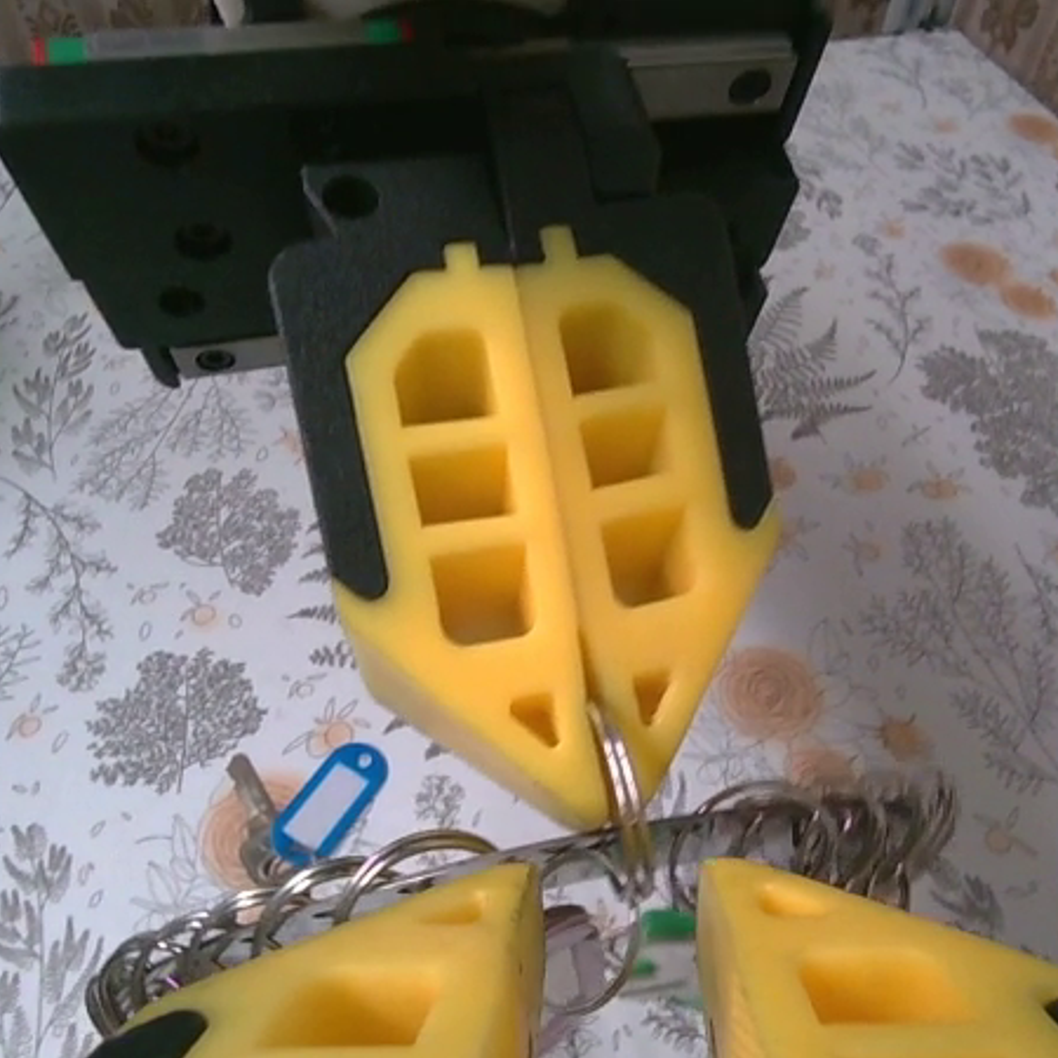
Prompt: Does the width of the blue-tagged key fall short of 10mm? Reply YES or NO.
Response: NO

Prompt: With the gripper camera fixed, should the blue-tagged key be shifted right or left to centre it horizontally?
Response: right

